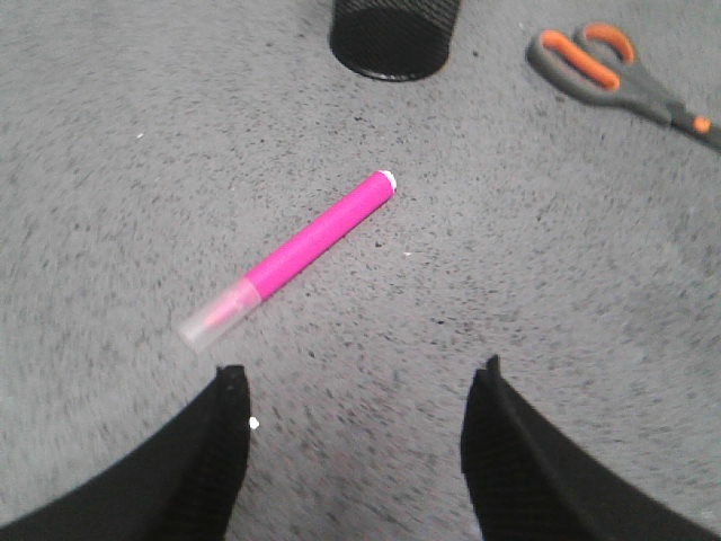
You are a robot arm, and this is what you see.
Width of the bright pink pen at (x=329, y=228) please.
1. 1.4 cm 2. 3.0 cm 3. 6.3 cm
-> 1
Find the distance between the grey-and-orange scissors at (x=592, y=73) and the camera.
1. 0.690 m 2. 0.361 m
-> 2
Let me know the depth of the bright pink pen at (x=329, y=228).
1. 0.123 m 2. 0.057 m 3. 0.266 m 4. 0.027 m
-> 3
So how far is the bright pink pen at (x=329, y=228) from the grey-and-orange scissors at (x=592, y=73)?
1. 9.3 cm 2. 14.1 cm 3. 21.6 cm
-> 3
